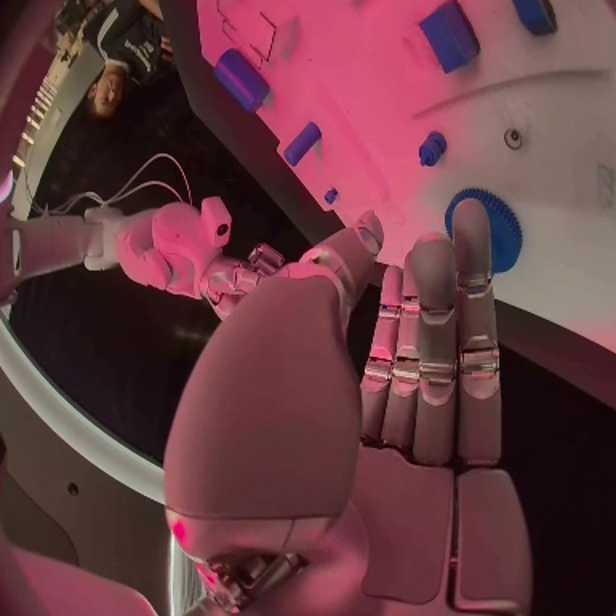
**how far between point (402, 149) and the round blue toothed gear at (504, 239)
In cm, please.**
Just about 9.5 centimetres.

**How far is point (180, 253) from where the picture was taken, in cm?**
Maybe 28.8 centimetres.

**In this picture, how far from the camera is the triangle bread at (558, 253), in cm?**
I don't see the triangle bread anywhere in the frame.

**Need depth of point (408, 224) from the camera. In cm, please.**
Estimated at 21.3 centimetres.

